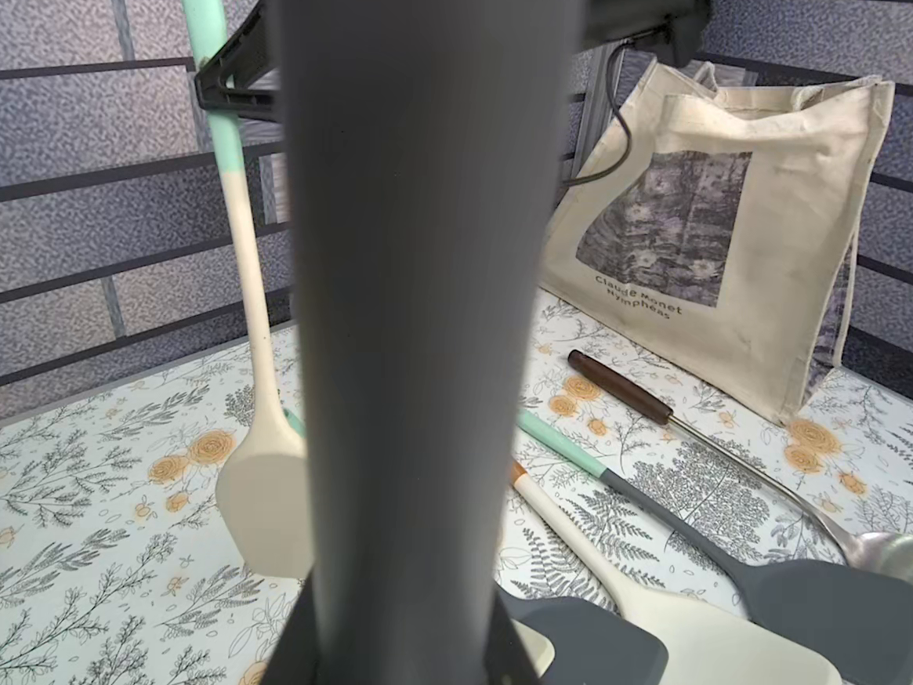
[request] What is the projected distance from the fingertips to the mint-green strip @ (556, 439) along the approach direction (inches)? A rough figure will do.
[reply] ~12 inches
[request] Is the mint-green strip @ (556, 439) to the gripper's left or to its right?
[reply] right
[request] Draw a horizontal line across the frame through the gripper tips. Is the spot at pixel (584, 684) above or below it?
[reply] below
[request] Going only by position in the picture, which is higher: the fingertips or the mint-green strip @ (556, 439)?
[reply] the mint-green strip @ (556, 439)
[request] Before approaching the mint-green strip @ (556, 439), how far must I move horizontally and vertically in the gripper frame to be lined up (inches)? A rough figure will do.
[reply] right: 6 inches, down: 11 inches
